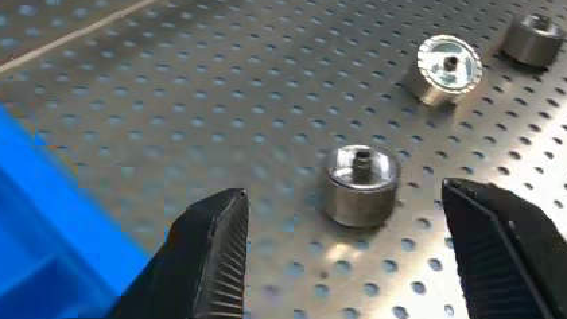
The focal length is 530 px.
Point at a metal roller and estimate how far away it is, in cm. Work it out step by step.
Position in the image: (534, 39)
Edges: (509, 27), (558, 51)
Size in the image = √((558 − 509)² + (51 − 27)²) = 55 px
True size ≈ 3.7 cm
Distance from the camera = focal length × true size / size in the image = 530 × 3.7 / 55 = 35.7 cm
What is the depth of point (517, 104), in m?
0.329
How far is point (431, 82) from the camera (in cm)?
30.4
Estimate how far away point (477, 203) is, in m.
0.088
